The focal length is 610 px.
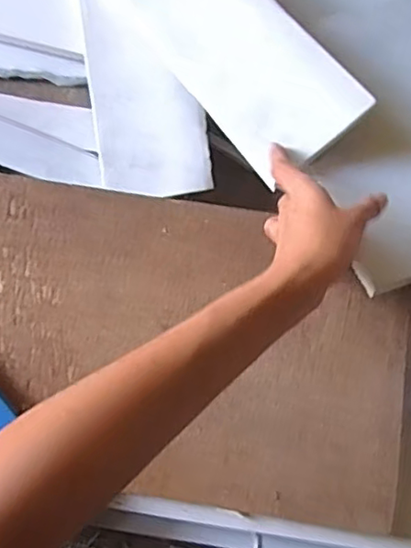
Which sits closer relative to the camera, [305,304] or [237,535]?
[305,304]

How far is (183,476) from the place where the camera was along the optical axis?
0.46 meters

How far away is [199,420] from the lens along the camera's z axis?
1.539ft

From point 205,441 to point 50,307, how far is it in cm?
15.8

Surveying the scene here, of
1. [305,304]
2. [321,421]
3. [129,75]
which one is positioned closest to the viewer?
[305,304]

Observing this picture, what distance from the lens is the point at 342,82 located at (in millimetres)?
470

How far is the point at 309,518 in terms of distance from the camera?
17.64 inches

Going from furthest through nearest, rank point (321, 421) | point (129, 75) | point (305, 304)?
point (129, 75)
point (321, 421)
point (305, 304)

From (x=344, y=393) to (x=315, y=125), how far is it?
0.685 ft

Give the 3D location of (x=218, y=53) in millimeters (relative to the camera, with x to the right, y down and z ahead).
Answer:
(12, -189, 514)

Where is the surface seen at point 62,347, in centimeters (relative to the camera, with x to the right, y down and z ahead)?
(-10.9, 5.6, 48.1)

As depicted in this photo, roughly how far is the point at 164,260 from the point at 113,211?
0.191 feet

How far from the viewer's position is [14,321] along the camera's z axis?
1.599 ft

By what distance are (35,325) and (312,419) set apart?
0.738 feet

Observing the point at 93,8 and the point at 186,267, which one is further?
the point at 93,8

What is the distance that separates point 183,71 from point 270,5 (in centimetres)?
9.3

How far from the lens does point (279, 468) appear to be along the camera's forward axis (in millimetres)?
454

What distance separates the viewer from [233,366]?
34.3cm

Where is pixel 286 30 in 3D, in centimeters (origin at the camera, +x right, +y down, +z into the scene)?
(6.8, -20.2, 49.2)

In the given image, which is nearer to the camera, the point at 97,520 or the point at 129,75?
the point at 97,520

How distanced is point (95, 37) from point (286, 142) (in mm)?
216

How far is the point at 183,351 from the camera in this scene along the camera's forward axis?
1.025ft

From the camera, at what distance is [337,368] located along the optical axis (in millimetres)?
465
